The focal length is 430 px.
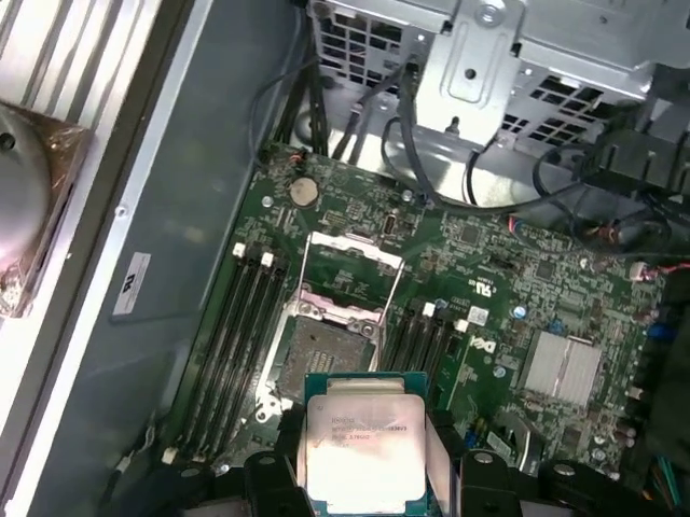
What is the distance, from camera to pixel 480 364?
30.0cm

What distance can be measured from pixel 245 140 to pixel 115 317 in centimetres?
14.0

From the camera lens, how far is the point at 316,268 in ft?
1.005

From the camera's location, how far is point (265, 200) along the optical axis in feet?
1.014

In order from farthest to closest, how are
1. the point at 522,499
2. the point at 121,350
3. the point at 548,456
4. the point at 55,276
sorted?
the point at 55,276
the point at 548,456
the point at 121,350
the point at 522,499

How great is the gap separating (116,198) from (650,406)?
1.108 feet

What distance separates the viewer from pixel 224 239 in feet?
0.993

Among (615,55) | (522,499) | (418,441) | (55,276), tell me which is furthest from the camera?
(55,276)

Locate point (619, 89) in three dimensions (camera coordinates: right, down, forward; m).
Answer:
(0.151, -0.095, 0.231)

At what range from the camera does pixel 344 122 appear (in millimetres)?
330

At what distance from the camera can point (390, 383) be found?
6.47 inches

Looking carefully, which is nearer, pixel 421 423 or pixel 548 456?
pixel 421 423

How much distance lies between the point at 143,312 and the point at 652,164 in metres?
0.283

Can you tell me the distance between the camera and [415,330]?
0.976ft

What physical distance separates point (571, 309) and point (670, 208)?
94 millimetres

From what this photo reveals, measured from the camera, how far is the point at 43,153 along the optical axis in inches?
12.81

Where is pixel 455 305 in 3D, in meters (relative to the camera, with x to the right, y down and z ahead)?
(0.080, 0.030, 0.303)

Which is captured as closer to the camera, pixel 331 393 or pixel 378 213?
pixel 331 393

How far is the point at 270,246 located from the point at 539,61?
20.2 centimetres

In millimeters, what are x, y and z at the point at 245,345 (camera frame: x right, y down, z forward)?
(-69, 58, 303)

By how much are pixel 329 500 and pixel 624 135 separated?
23.7cm

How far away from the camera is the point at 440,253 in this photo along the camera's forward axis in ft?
1.003

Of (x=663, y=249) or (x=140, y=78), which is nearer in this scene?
(x=140, y=78)
